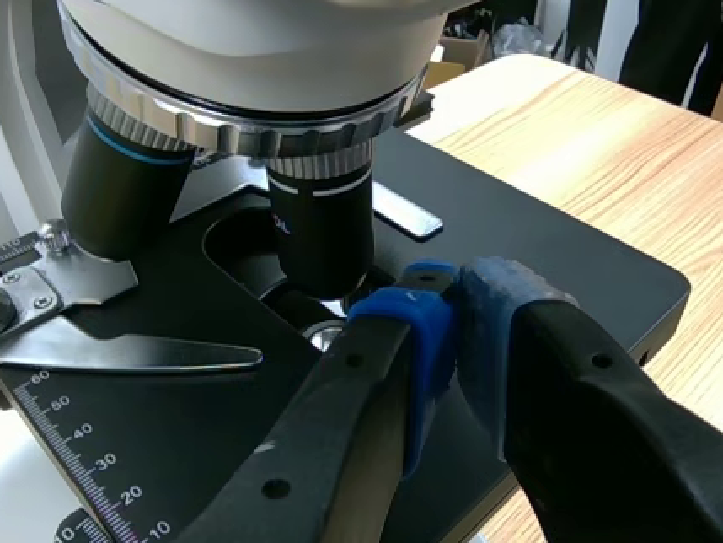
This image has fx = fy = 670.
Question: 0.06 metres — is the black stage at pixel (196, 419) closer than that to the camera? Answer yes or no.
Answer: no

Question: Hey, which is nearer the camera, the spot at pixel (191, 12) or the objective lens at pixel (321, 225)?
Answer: spot at pixel (191, 12)

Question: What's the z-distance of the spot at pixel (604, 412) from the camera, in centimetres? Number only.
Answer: 8

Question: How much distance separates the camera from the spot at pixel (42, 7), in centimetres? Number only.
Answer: 17

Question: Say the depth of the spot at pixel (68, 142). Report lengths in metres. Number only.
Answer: 0.20

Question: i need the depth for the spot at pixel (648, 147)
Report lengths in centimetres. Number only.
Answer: 55

